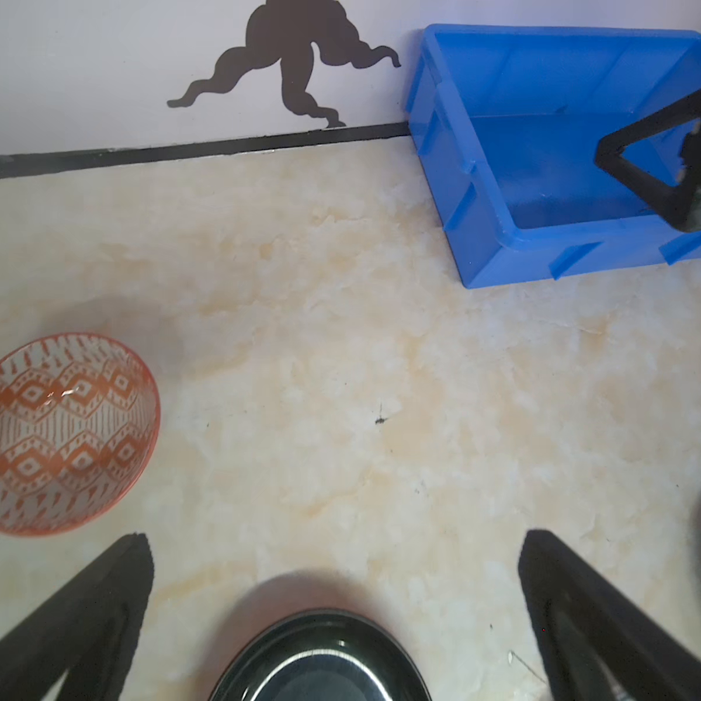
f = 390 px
In this image, is the orange-patterned bowl at <54, 434> less than 60 centimeters from the tips of the fingers?
Yep.
